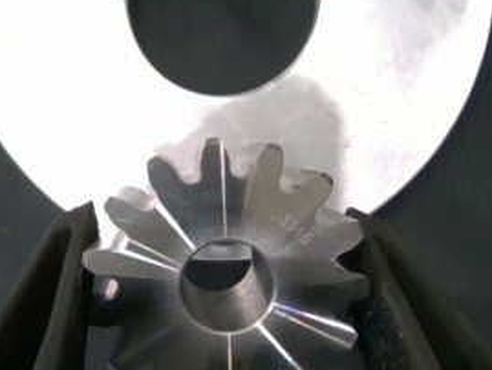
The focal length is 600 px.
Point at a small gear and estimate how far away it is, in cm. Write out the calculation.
Pixel: (244, 228)
Endpoints: (109, 313), (356, 244)
Size in pixels = sqrt((356 - 109)^2 + (313 - 244)^2) = 256 px
Physical size ≈ 4.4 cm
Distance = focal length * physical size / size in pixels = 600 * 4.4 / 256 = 10.3 cm
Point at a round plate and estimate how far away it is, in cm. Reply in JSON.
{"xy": [85, 110], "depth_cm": 15.8}
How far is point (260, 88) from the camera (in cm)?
15.7
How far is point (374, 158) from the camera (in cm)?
15.9
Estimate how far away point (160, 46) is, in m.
0.16
